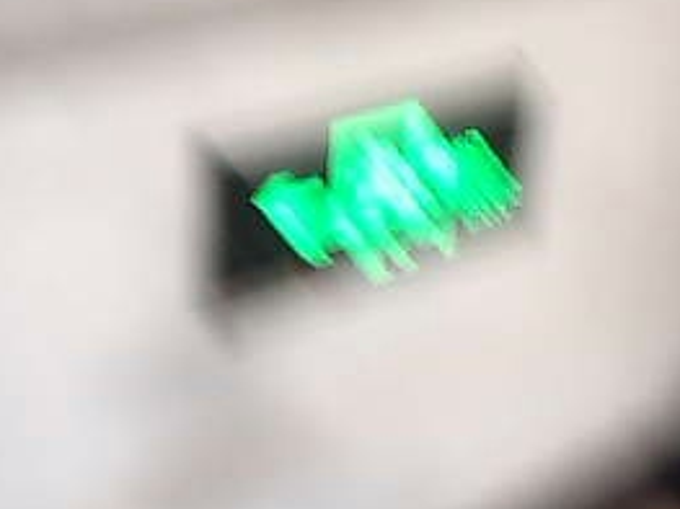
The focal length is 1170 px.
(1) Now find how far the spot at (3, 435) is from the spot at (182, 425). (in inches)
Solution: 6.6
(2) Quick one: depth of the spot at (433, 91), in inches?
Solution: 40.8
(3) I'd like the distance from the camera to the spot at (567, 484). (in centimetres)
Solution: 151.0
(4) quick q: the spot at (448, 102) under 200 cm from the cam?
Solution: Yep.
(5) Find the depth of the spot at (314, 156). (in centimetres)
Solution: 97.5
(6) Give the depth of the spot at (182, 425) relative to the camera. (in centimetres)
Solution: 101.0
